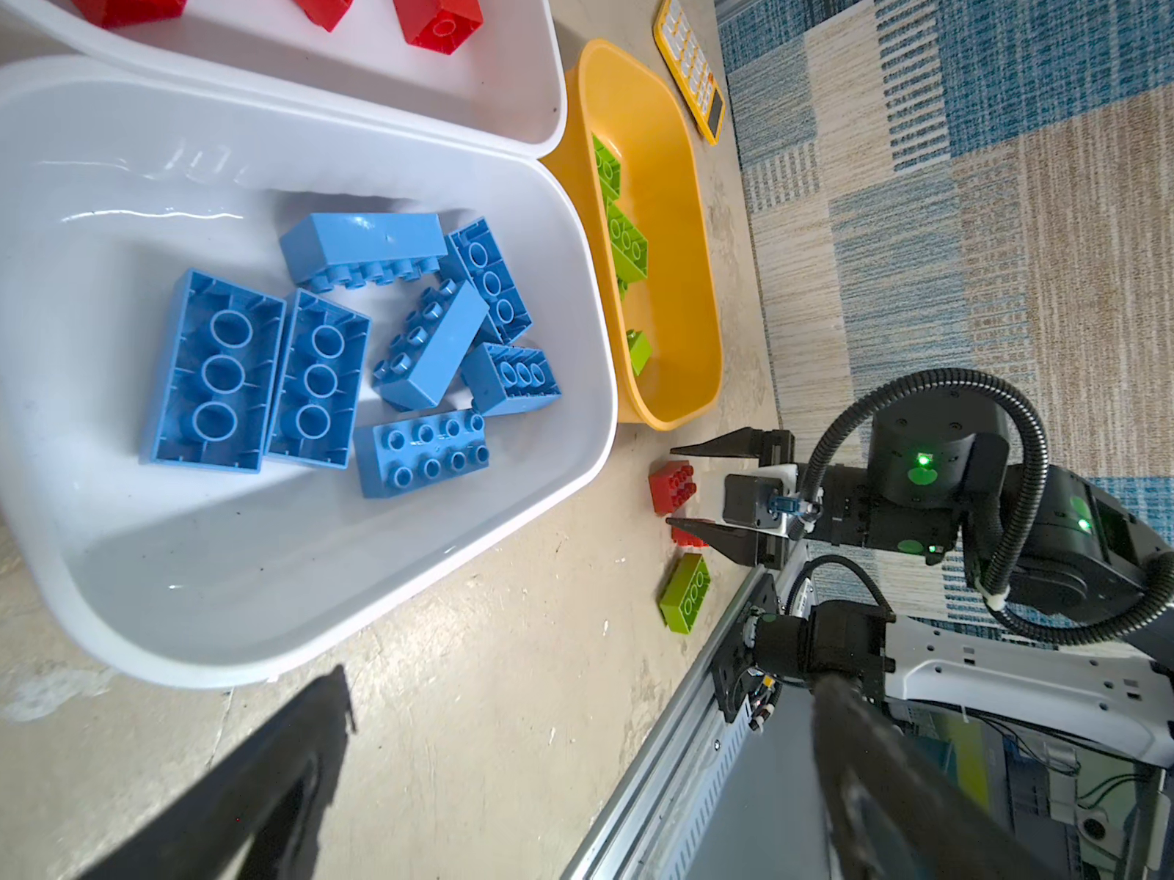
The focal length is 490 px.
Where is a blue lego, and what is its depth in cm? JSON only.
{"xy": [210, 408], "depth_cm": 17.5}
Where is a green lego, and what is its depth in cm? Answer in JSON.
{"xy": [684, 594], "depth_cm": 43.8}
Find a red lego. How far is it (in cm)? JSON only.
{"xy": [670, 484], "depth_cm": 44.4}
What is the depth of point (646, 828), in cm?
40.4
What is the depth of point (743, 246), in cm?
69.7
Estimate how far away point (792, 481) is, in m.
0.363
